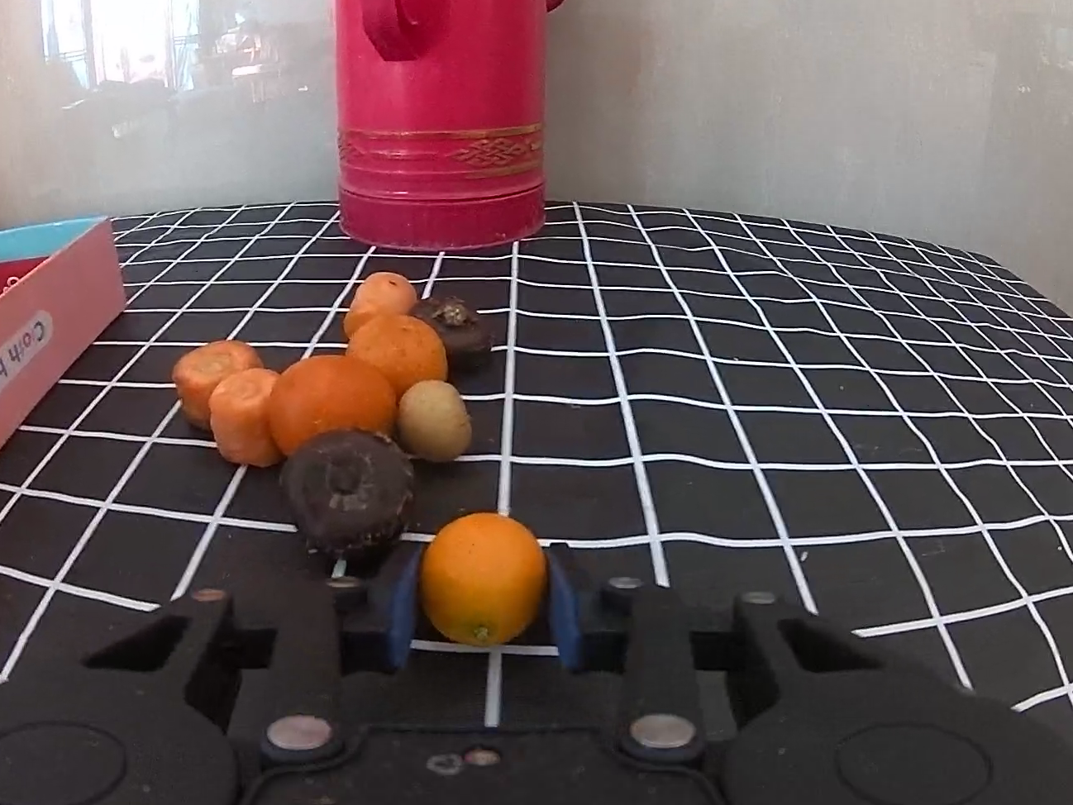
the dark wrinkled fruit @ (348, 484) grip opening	4 cm
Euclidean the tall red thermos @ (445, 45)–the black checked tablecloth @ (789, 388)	26 cm
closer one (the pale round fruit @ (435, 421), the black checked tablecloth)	the pale round fruit
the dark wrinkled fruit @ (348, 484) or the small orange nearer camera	the small orange
